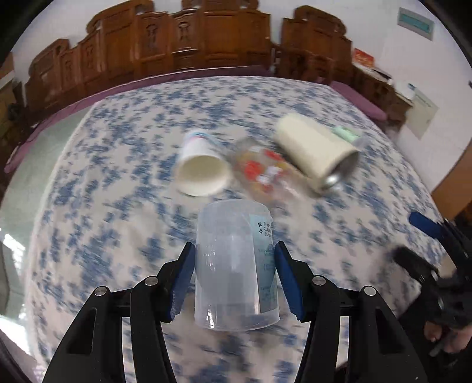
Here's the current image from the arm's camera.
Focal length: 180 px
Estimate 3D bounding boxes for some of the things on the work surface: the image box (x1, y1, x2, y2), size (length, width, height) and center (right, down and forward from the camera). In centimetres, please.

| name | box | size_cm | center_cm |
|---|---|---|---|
| white paper cup | [175, 130, 232, 197] | [7.5, 7.0, 6.4] | [-4.1, -4.1, 24.3] |

